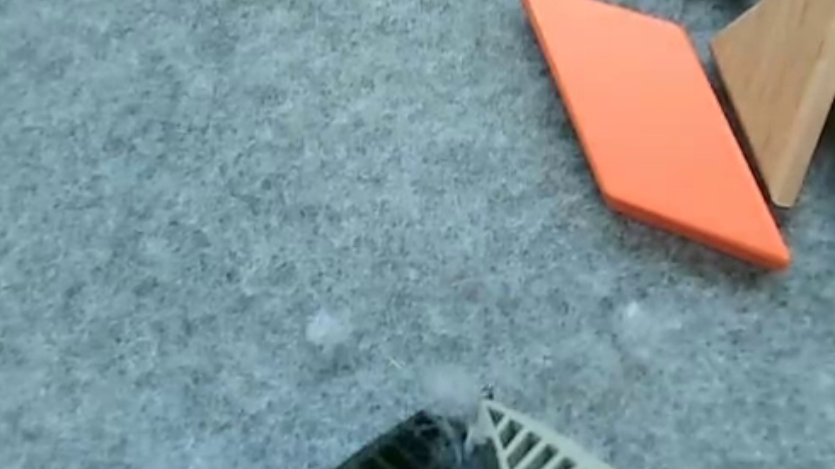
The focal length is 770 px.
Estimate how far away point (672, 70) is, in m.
0.14
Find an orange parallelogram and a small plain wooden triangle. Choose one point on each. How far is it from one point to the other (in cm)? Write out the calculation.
Orange parallelogram: pixel (663, 154), depth ≈ 14.1 cm
Small plain wooden triangle: pixel (784, 53), depth ≈ 13.7 cm
Offset across the image ≈ 2.6 cm
Depth offset = 14.1 - 13.7 = 0.4 cm
Distance = √(offset across the image² + depth offset²) = √(2.6² + 0.4²) = 2.6 cm
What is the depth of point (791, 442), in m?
0.14
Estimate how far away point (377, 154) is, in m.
0.16
